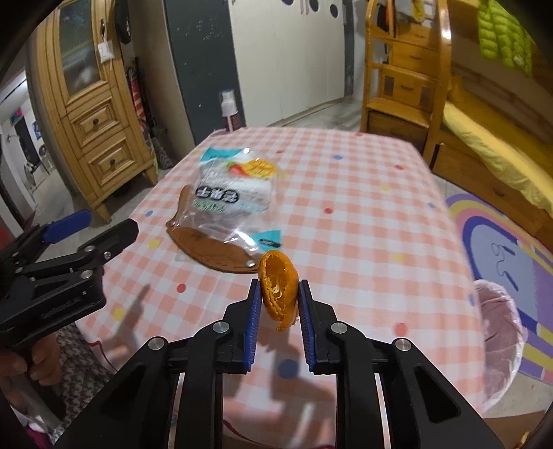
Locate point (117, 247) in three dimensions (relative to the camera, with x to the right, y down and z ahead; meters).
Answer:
(-0.103, 0.008, 0.108)

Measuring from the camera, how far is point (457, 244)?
18.3 centimetres

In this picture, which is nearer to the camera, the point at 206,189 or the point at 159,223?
the point at 206,189

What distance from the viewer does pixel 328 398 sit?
107 millimetres

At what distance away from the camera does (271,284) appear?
4.55 inches

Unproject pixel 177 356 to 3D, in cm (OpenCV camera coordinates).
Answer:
(-3.9, 4.6, 6.5)

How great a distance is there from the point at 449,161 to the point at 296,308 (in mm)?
1301

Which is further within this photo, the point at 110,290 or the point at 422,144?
the point at 422,144

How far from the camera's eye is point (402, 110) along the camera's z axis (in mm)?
1010

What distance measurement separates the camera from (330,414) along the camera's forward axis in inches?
3.88

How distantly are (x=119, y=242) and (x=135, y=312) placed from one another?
0.088m

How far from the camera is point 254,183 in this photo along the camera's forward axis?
21.3 centimetres

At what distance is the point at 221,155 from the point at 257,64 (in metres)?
1.234

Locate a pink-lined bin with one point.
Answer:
[500,345]

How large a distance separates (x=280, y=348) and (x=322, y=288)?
5.8 cm

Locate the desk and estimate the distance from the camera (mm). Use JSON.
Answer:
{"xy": [363, 214], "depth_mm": 217}

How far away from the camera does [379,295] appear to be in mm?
155

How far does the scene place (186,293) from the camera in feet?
0.556

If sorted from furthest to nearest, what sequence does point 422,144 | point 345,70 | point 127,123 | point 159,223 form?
point 345,70 > point 422,144 > point 127,123 > point 159,223
